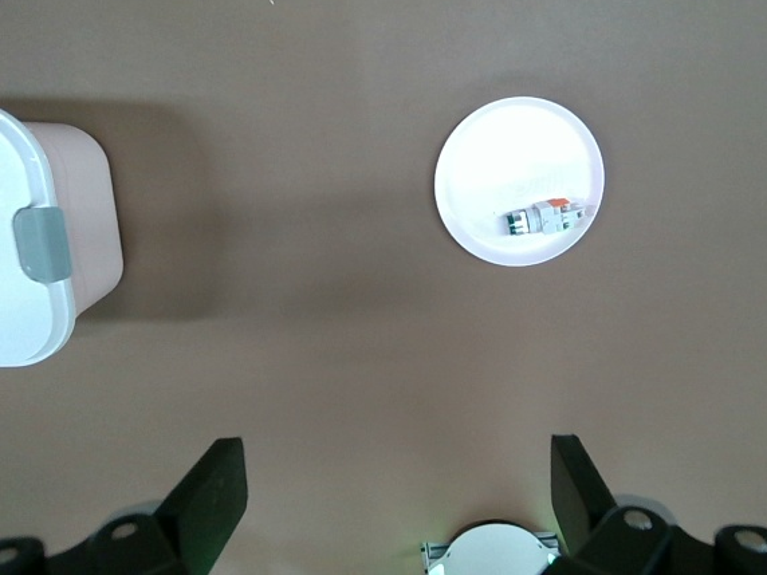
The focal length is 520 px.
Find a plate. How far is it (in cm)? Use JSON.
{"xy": [519, 153], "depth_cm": 57.0}
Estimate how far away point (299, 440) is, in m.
0.668
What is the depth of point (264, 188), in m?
0.582
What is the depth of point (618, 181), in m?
0.581
